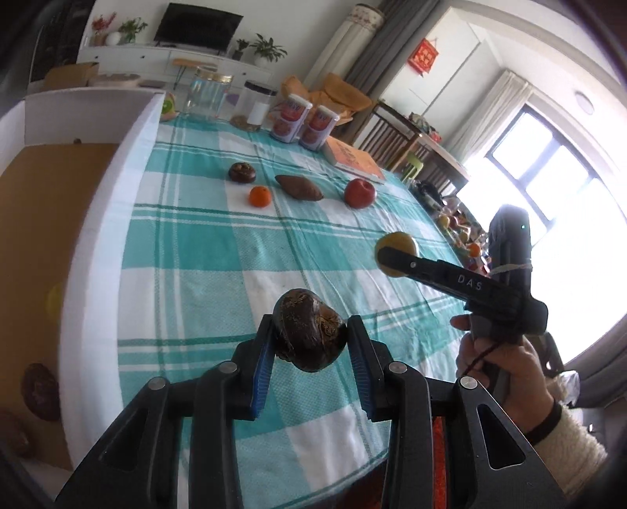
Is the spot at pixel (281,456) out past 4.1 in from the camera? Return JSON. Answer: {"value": true}
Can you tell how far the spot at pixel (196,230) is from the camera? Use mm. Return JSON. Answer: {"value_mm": 271}
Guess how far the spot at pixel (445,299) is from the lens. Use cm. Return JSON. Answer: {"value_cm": 47}
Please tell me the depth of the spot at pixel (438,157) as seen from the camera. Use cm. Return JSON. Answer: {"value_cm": 290}
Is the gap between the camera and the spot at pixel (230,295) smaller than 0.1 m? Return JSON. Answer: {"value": false}
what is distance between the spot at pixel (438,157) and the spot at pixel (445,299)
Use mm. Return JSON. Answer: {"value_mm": 3256}
